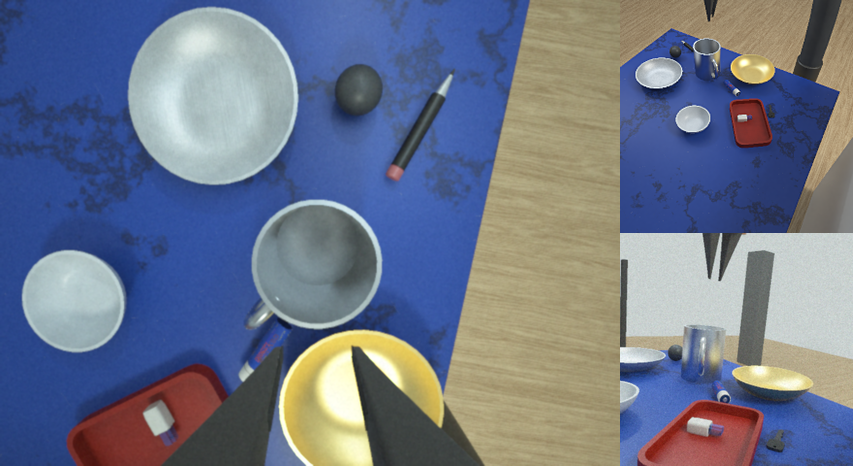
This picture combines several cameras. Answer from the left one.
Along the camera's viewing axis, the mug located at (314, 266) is thirty centimetres out.
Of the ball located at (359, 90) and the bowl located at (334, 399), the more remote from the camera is the bowl.
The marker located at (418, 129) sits twenty-eight centimetres from the camera.
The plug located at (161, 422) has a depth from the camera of thirty-one centimetres.
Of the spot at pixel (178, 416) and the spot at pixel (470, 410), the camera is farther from the spot at pixel (470, 410).
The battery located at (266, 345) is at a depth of thirty centimetres.
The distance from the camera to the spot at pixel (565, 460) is one hundred three centimetres.
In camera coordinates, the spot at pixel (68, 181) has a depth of thirty-one centimetres.
